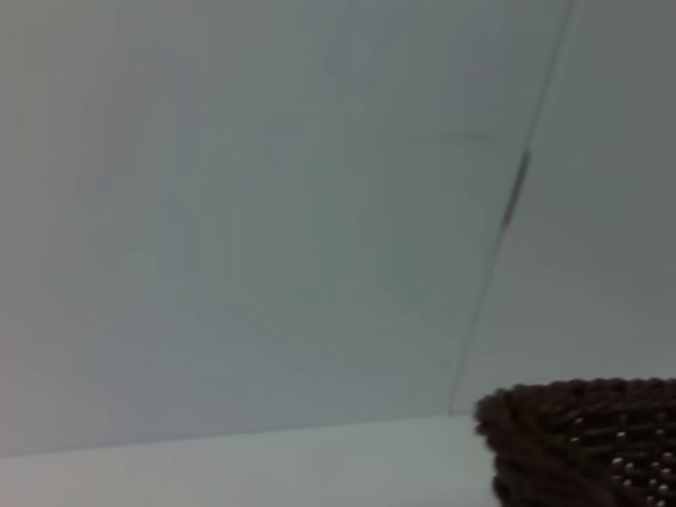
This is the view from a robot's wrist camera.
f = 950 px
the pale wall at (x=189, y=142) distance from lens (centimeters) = 46.7
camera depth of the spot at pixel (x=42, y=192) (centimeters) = 44.6
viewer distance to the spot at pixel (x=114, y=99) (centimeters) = 44.1
